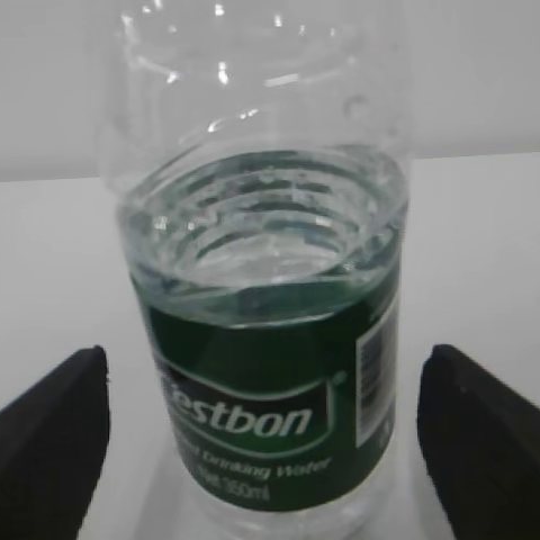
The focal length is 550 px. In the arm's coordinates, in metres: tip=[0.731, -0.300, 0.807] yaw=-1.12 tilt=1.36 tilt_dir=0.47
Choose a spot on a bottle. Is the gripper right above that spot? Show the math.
Bottle: at (255, 132)
Spot straight below the gripper: (277, 505)
Error right in the image ≈ -0.003 m
Error up in the image ≈ 0.246 m
Image right, in the arm's axes = (cos(yaw), sin(yaw)) = (cos(-1.12), sin(-1.12)) = (0.436, -0.900)
Image up, in the arm's axes = (-sin(yaw), cos(yaw)) = (0.900, 0.436)
Move = error right × image right + error up × image up = -0.003 × (0.436, -0.900) + 0.246 × (0.900, 0.436) = (0.220, 0.110) m
Target = tip + move = (0.731, -0.300) + (0.220, 0.110) = (0.951, -0.190) m
Distance to move = √(0.220² + 0.110²) = 0.246 m
Lined up (within 0.02 m)? 0.246 ≥ 0.02, so no
